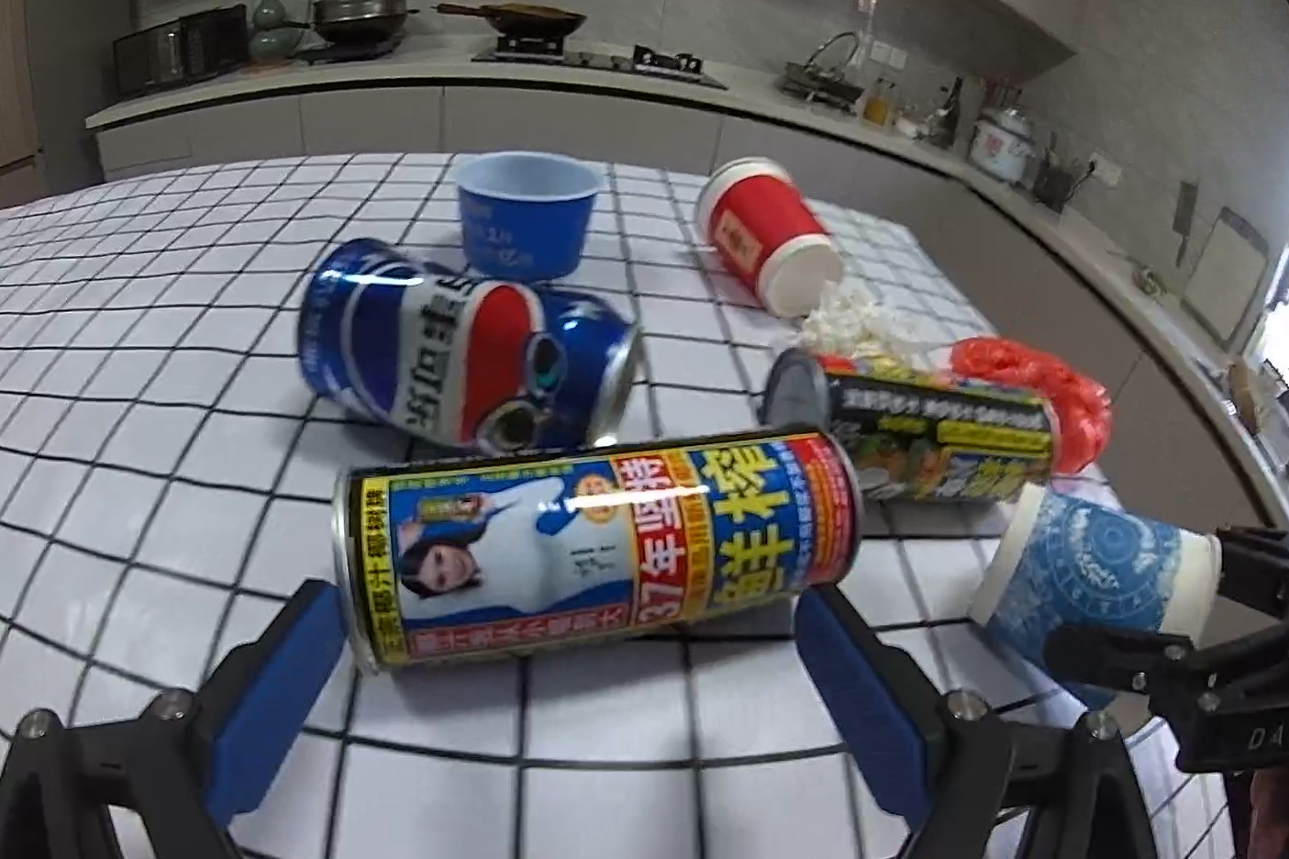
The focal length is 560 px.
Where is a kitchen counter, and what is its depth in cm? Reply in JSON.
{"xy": [436, 68], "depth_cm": 128.6}
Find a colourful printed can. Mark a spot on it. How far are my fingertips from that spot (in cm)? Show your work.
Where the fingertips would meet: at (563, 575), depth ≈ 13.1 cm
Colourful printed can: at (595, 544), depth ≈ 12.2 cm
Forward = object depth − fingertip depth = 12.2 − 13.1 = -0.9 cm
Right of the fingertips ≈ 0.7 cm
Down from the fingertips ≈ -0.9 cm
Total distance = √(forward² + right² + down²) = √((-0.9)² + 0.7² + (-0.9)²) = 1.5 cm
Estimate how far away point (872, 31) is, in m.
1.50
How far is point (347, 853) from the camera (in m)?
0.10
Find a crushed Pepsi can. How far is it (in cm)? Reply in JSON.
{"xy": [462, 362], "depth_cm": 15.9}
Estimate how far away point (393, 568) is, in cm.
11.3
